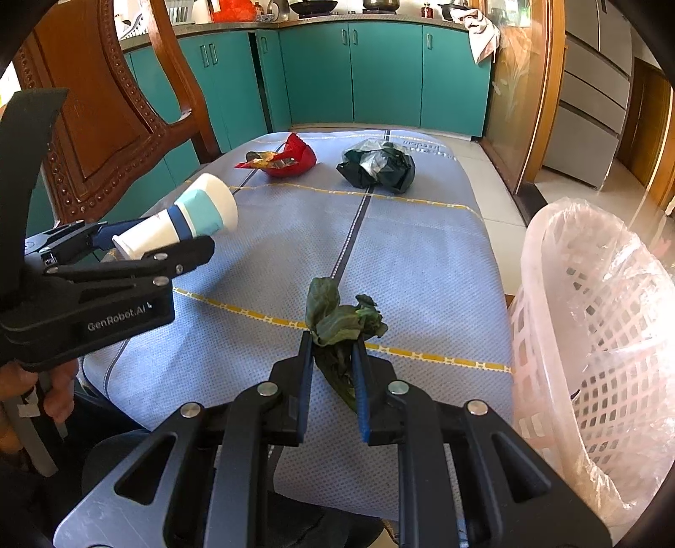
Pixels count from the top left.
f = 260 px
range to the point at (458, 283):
17 centimetres.
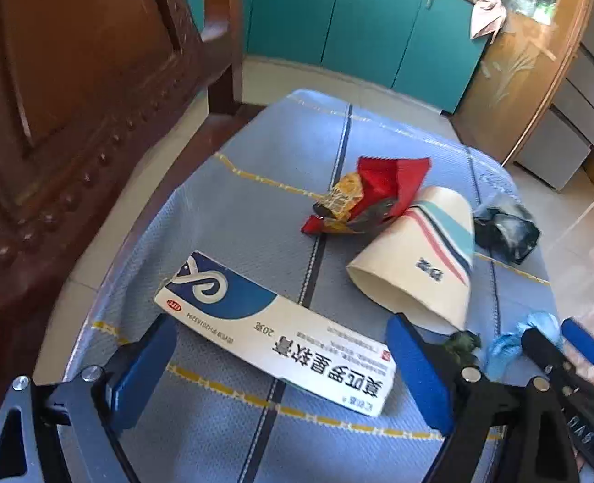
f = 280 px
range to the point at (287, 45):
126 centimetres.
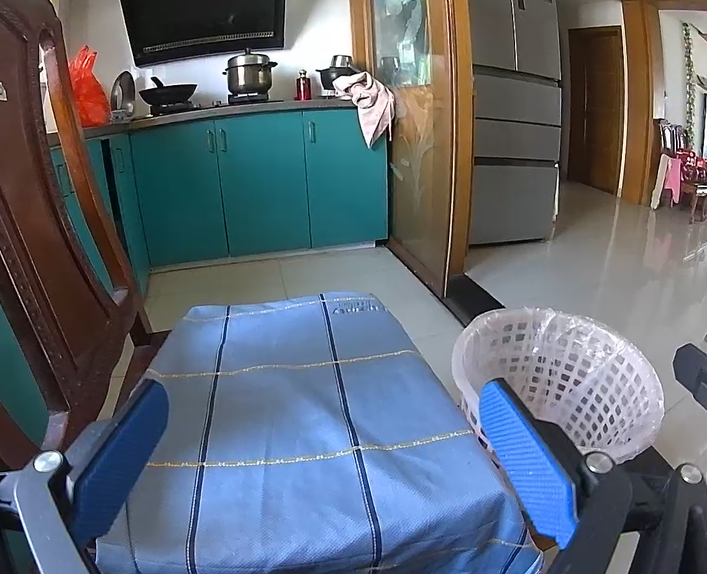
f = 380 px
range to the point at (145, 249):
165 centimetres.
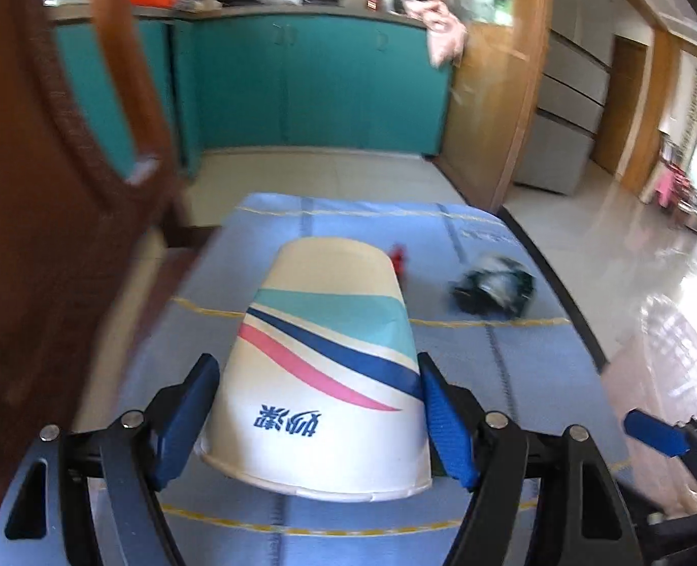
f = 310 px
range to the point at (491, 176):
115 centimetres.
